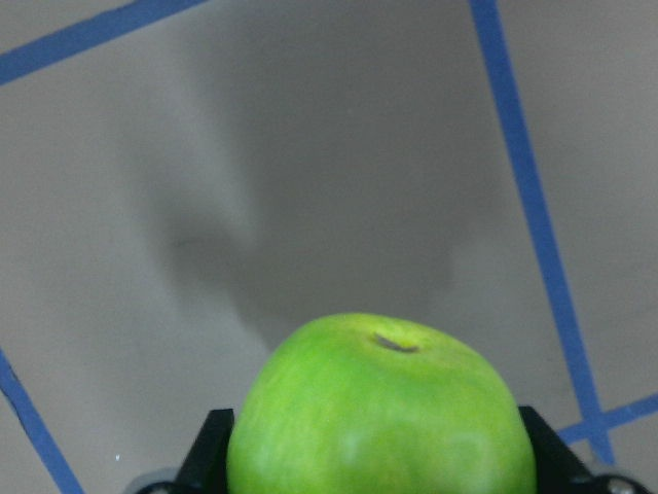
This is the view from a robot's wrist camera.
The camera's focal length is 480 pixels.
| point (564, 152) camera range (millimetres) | 196 |
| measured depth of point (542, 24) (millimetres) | 184 |
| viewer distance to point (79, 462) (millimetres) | 214 |
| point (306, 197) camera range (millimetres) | 194 |
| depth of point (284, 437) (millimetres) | 127 |
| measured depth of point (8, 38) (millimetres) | 174 |
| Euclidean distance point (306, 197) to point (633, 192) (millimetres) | 138 |
